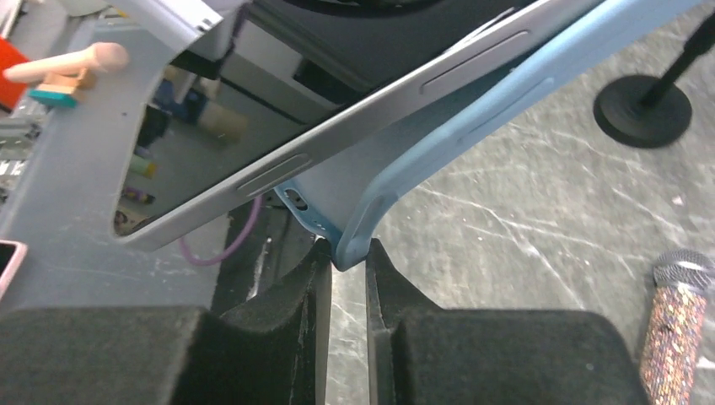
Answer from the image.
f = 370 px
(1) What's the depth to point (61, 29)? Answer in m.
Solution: Estimated at 0.722m.
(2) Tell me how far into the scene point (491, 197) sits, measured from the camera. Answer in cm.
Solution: Somewhere near 45.9cm.
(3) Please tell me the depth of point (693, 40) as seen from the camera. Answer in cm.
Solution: That's 36.9cm.
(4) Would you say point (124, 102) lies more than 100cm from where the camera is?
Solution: No
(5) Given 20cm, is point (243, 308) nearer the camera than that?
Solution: Yes
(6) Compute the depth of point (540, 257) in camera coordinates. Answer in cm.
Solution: 42.0cm or so.
